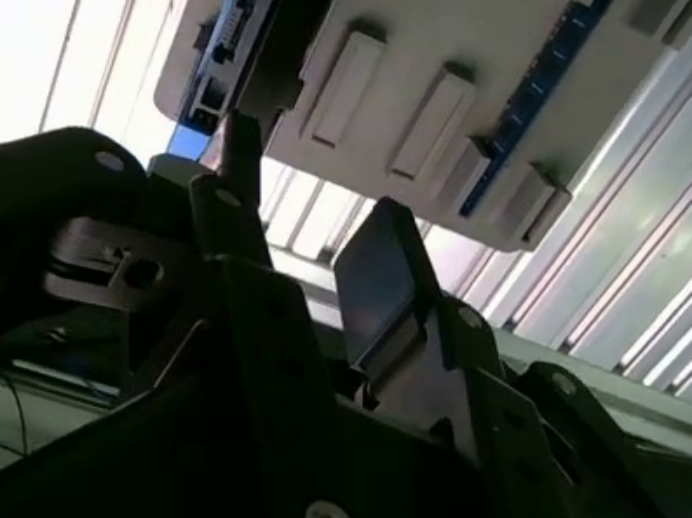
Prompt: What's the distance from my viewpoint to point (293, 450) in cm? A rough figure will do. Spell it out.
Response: seven centimetres

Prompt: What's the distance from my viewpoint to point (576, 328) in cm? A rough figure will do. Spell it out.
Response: forty-two centimetres

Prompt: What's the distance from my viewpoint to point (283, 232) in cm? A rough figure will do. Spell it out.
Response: thirty-seven centimetres

